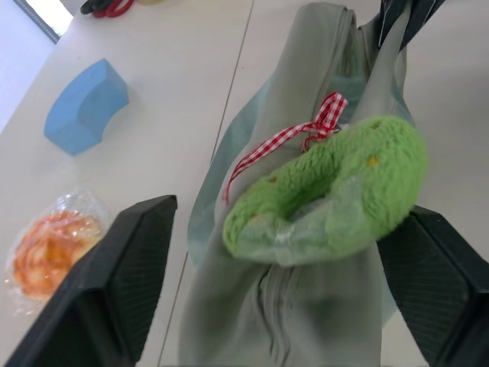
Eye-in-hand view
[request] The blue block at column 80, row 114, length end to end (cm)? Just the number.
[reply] 13.2
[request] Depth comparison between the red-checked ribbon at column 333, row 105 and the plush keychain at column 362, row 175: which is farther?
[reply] red-checked ribbon
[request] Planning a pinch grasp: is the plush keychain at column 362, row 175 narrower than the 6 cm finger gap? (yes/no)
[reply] yes
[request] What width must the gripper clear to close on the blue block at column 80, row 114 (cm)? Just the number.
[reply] 7.3
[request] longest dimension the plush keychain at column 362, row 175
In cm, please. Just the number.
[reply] 5.7
